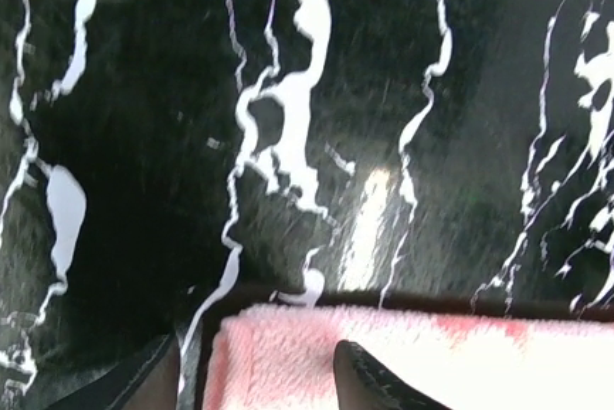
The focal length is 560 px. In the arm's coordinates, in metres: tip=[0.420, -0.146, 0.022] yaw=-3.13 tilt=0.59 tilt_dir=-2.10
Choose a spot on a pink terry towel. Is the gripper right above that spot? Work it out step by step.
Pink terry towel: at (580, 390)
Spot straight below the gripper: (251, 346)
Offset right in the image: about 0.121 m
Offset up in the image: about -0.033 m
Image right, in the arm's axes = (cos(yaw), sin(yaw)) = (cos(-3.13), sin(-3.13)) = (-1.000, -0.012)
Image up, in the arm's axes = (-sin(yaw), cos(yaw)) = (0.012, -1.000)
Move = offset right * image right + offset up * image up = 0.121 * (-1.000, -0.012) + (-0.033) * (0.012, -1.000) = (-0.121, 0.032) m
Target = tip + move = (0.420, -0.146) + (-0.121, 0.032) = (0.299, -0.114) m
Distance to move = sqrt((-0.121)^2 + 0.032^2) = 0.125 m
Lined up (within 0.02 m)? 0.125 >= 0.02, so no
